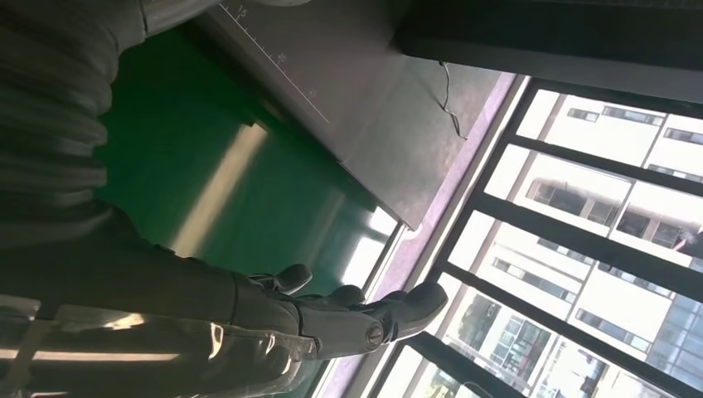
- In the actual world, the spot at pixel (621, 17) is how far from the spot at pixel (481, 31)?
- around 10.2 centimeters
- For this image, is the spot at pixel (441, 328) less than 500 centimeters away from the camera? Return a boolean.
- true
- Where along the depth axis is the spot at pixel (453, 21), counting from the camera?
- around 33.6 centimeters
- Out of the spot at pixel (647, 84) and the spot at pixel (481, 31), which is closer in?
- the spot at pixel (647, 84)
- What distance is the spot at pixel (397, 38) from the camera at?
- around 39.3 centimeters
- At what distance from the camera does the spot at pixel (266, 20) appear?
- around 27.3 centimeters
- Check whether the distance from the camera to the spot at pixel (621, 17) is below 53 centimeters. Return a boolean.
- true
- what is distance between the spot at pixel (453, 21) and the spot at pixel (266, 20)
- around 17.7 centimeters
